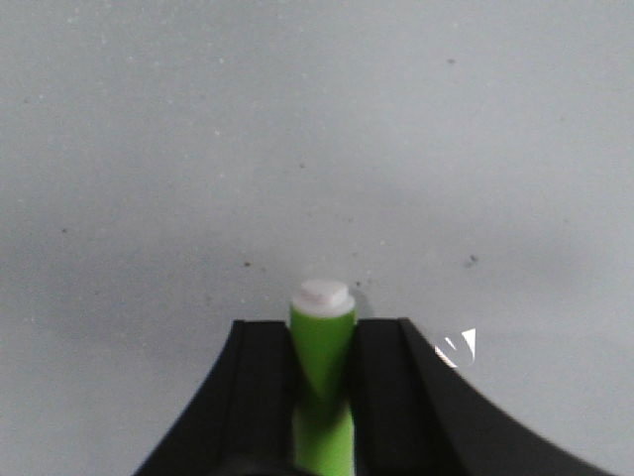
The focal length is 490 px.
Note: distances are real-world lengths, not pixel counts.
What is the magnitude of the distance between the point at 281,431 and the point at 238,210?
0.06 metres

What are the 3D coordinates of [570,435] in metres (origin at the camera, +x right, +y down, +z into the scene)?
(0.068, 0.056, 0.131)

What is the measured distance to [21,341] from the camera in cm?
12.9

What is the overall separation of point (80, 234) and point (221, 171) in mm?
39

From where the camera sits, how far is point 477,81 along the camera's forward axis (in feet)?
0.38

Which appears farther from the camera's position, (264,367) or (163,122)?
(163,122)

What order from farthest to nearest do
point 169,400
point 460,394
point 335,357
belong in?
point 169,400 > point 335,357 > point 460,394

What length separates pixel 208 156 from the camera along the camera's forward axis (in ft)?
0.39

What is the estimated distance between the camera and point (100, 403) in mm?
132

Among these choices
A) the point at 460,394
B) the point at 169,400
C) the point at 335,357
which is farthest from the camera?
the point at 169,400

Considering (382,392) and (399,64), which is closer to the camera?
(382,392)

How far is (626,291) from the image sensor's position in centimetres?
12.3

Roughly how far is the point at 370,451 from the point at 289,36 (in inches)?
3.47

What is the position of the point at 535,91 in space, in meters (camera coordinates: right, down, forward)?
(0.051, -0.031, 0.114)

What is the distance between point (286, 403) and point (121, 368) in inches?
2.41

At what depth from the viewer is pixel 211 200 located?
0.12 metres

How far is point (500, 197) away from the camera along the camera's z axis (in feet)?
0.39

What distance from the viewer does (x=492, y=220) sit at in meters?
0.12

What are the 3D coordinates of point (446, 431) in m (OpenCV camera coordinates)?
(0.020, 0.031, 0.075)

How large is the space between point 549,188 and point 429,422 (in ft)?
0.22

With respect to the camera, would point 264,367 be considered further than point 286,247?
No

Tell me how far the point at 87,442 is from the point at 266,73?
0.358ft

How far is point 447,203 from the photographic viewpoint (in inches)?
4.71
